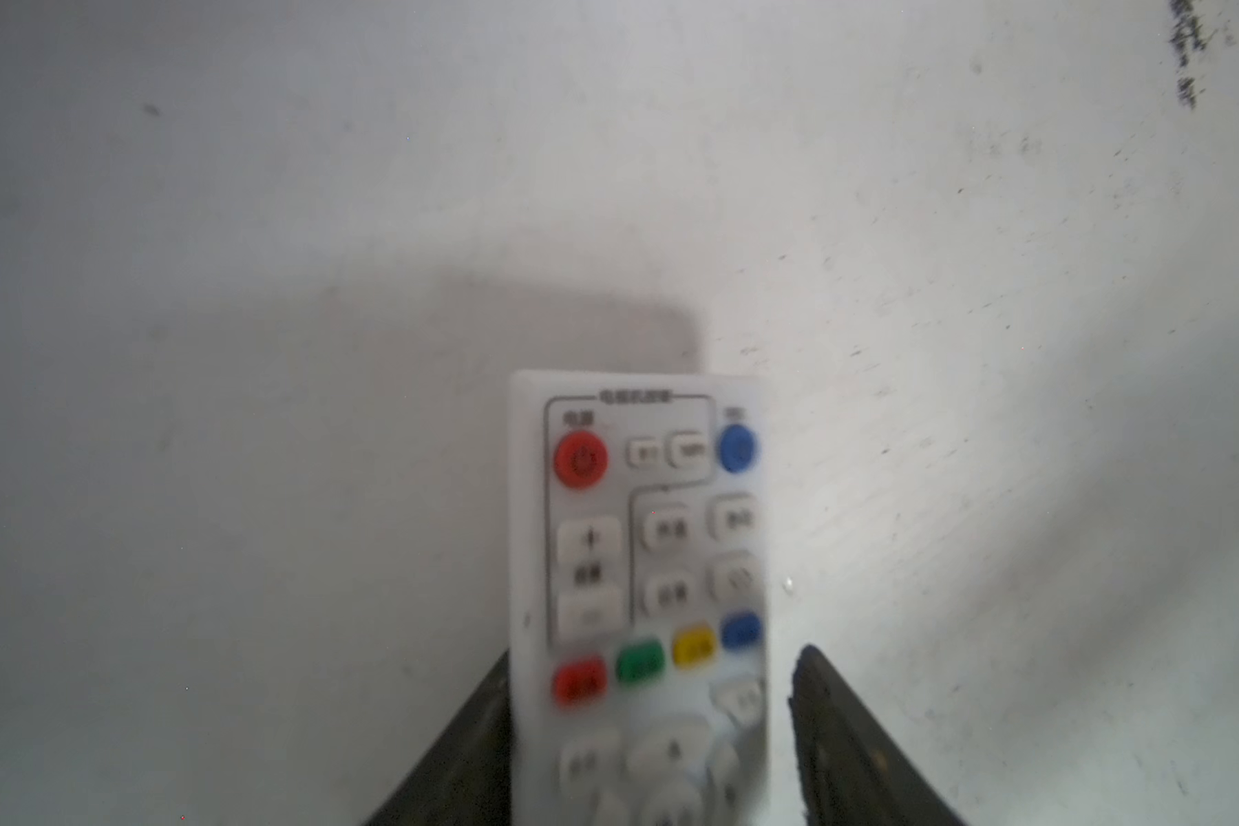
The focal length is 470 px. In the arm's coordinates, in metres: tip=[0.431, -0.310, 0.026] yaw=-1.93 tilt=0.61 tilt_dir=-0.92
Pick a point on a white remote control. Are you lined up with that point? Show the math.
White remote control: at (635, 454)
Going straight down, the gripper lands at: (653, 671)
Gap right in the picture ≈ -0.009 m
Gap up in the picture ≈ 0.041 m
Picture right, in the arm's axes = (cos(yaw), sin(yaw)) = (cos(-1.93), sin(-1.93)) = (-0.352, -0.936)
Picture up, in the arm's axes = (-sin(yaw), cos(yaw)) = (0.936, -0.352)
Move = gap right * picture right + gap up * picture up = -0.009 * (-0.352, -0.936) + 0.041 * (0.936, -0.352) = (0.042, -0.006) m
Target = tip + move = (0.431, -0.310) + (0.042, -0.006) = (0.473, -0.316) m
Distance to move = sqrt(0.042^2 + (-0.006)^2) = 0.042 m
Lined up (within 0.02 m)? 0.042 >= 0.02, so no
